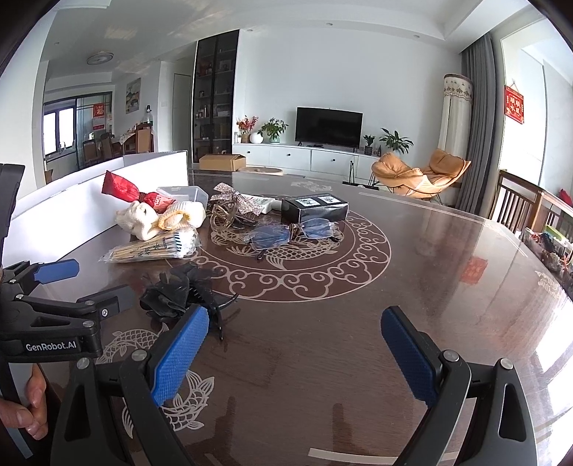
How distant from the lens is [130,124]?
12.686ft

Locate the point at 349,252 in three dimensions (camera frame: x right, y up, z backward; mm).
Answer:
(84, -26, -292)

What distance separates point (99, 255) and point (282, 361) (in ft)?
0.981

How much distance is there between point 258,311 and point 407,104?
3.130 metres

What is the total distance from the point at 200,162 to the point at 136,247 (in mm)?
3127

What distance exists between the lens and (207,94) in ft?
9.764

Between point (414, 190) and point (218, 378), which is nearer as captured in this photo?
point (218, 378)

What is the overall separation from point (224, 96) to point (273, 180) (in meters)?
3.136

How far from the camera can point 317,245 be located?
306 mm

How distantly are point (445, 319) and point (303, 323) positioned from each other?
15.0 centimetres

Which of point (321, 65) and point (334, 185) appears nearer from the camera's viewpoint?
point (334, 185)

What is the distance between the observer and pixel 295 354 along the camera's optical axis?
154 millimetres

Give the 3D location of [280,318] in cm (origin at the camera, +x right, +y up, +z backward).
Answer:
(-0.5, -7.4, -18.7)

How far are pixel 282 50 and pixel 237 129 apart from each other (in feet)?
4.605

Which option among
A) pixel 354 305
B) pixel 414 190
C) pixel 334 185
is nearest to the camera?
pixel 354 305

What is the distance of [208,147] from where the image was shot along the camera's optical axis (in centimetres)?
332.9

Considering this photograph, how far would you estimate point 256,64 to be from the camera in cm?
265.6

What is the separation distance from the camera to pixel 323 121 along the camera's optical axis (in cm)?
271.2

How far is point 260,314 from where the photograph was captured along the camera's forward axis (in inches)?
7.46

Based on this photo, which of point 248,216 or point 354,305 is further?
point 248,216

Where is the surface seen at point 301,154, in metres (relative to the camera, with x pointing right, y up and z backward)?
(0.194, 1.033, -2.850)

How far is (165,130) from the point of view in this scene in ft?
12.971

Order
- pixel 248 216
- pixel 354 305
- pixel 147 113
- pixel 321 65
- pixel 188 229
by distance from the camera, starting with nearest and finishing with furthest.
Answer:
pixel 354 305 → pixel 188 229 → pixel 248 216 → pixel 321 65 → pixel 147 113
